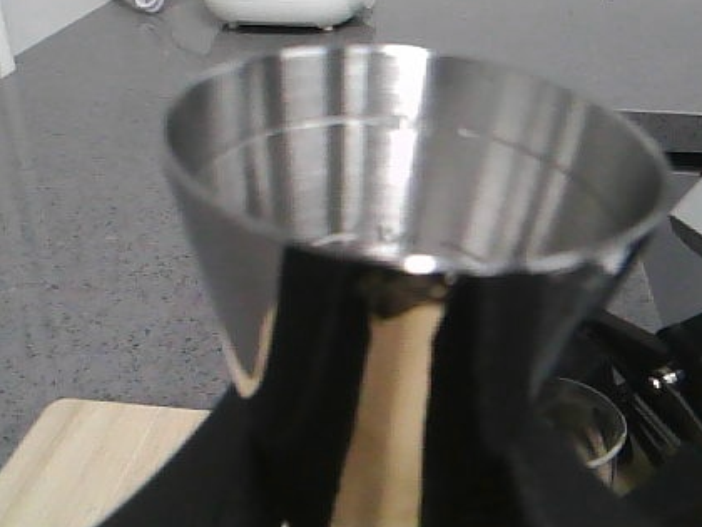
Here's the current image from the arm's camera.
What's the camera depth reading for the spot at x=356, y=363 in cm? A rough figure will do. 6
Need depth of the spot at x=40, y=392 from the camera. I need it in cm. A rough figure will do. 42
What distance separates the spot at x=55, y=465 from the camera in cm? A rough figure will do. 35
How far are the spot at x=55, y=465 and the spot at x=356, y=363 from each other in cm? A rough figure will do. 32
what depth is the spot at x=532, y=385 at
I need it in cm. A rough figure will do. 7
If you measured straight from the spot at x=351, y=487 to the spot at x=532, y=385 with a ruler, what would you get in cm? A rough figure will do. 2
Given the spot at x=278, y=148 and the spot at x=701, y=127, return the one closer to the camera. spot at x=278, y=148
